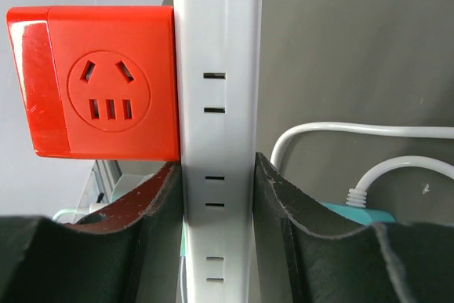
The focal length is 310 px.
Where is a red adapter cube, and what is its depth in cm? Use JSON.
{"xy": [102, 93], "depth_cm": 11.7}
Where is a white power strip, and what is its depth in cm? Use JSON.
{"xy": [215, 20], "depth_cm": 10.5}
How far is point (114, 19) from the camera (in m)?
0.11
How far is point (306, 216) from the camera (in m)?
0.08
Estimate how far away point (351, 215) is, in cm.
19.9
